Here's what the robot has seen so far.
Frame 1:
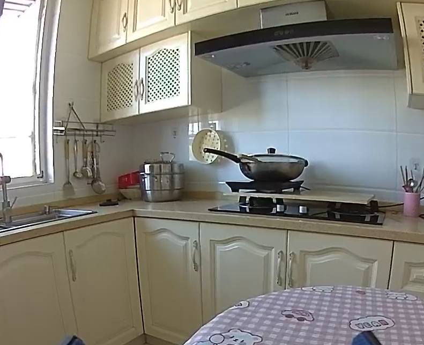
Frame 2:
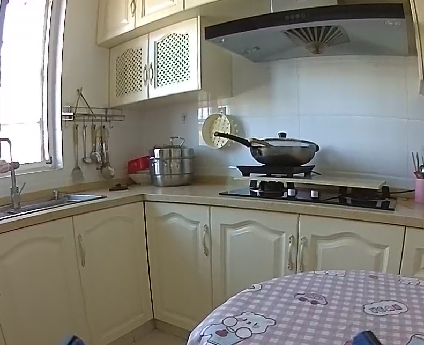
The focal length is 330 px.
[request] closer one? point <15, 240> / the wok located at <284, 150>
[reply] point <15, 240>
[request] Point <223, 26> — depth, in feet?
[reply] 4.7 feet
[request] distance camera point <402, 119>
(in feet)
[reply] 4.8 feet
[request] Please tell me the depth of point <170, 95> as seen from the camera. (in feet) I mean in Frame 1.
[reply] 6.1 feet
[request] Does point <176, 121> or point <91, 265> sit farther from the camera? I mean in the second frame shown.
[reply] point <176, 121>
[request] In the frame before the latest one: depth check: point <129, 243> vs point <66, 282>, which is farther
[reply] point <129, 243>
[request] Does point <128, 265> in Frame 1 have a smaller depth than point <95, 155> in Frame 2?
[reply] yes
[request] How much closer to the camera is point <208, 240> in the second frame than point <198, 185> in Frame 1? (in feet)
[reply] 2.2 feet
